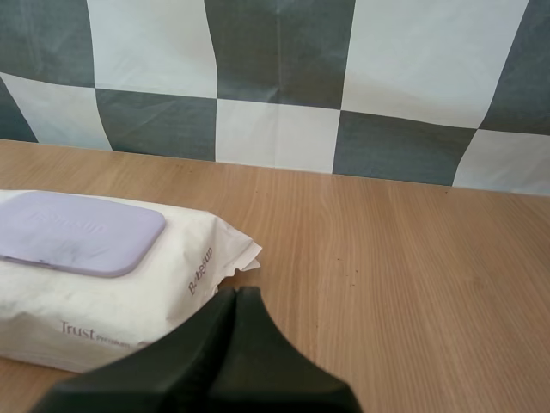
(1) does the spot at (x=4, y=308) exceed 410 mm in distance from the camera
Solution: no
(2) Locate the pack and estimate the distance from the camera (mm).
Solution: (x=171, y=283), 193 mm
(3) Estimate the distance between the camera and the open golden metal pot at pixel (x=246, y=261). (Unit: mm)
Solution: I don't see any open golden metal pot in this image.
